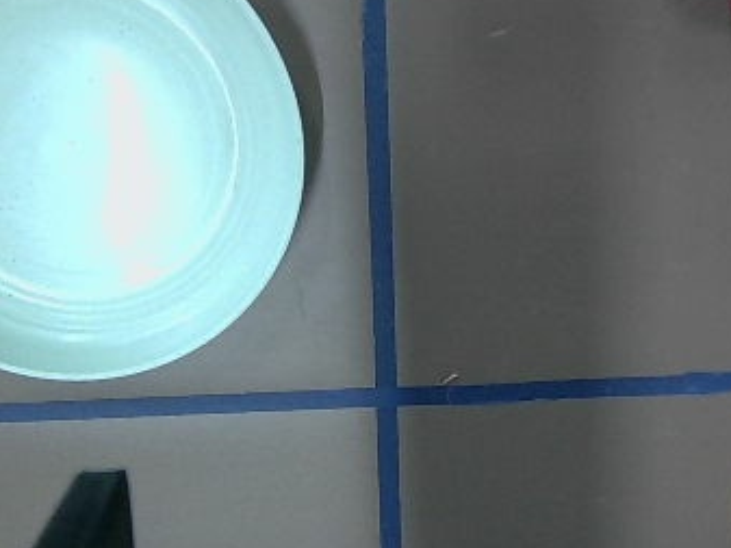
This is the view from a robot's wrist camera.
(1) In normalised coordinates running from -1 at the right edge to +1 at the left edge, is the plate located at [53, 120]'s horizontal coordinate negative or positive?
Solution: Positive.
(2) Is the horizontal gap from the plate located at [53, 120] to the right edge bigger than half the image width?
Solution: Yes.
